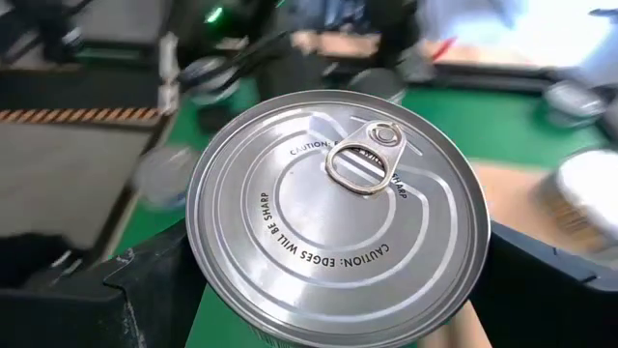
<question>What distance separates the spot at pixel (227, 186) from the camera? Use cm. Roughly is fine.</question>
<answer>About 9 cm.</answer>
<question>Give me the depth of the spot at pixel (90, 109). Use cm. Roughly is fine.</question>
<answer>About 51 cm.</answer>
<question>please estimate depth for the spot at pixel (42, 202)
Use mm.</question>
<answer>About 400 mm.</answer>
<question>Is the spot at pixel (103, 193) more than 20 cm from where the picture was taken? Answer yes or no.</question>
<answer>Yes.</answer>
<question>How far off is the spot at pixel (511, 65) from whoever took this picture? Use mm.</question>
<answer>About 609 mm.</answer>
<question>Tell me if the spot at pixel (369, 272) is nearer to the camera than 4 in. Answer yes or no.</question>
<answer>Yes.</answer>
